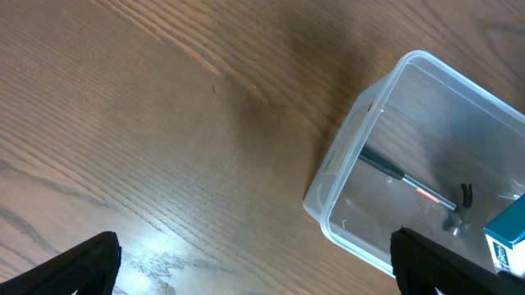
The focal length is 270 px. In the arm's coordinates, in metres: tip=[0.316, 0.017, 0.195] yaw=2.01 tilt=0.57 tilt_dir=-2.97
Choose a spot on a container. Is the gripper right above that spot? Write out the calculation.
Container: at (425, 117)
Where the gripper would land: (232, 194)
Error right in the picture ≈ 0.245 m
Error up in the picture ≈ 0.097 m
Picture right, in the arm's axes = (cos(yaw), sin(yaw)) = (cos(2.01), sin(2.01)) = (-0.425, 0.905)
Picture up, in the arm's axes = (-sin(yaw), cos(yaw)) = (-0.905, -0.425)
Move = error right * picture right + error up * picture up = 0.245 * (-0.425, 0.905) + 0.097 * (-0.905, -0.425) = (-0.192, 0.180) m
Target = tip + move = (0.316, 0.017) + (-0.192, 0.180) = (0.124, 0.197) m
Length of the move = sqrt((-0.192)^2 + 0.180^2) = 0.263 m
Lined up (within 0.02 m)? 0.263 >= 0.02, so no
